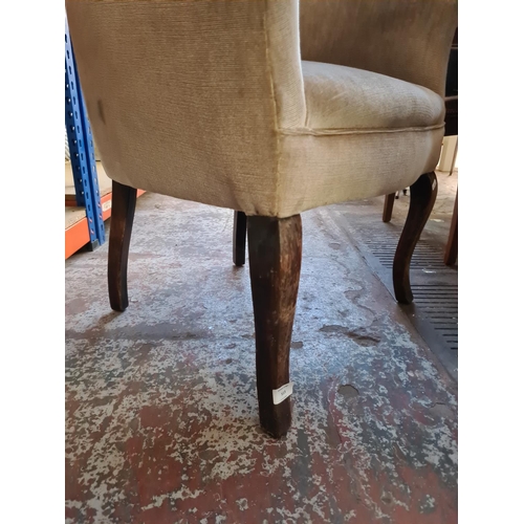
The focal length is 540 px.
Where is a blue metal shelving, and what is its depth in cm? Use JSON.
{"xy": [82, 147], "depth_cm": 156.5}
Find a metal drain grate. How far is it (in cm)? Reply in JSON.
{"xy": [422, 281], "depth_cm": 144.4}
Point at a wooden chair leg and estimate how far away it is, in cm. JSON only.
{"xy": [275, 309], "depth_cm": 77.6}
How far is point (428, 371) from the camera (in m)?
1.013
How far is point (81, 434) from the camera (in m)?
0.856
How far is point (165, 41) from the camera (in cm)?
72.8
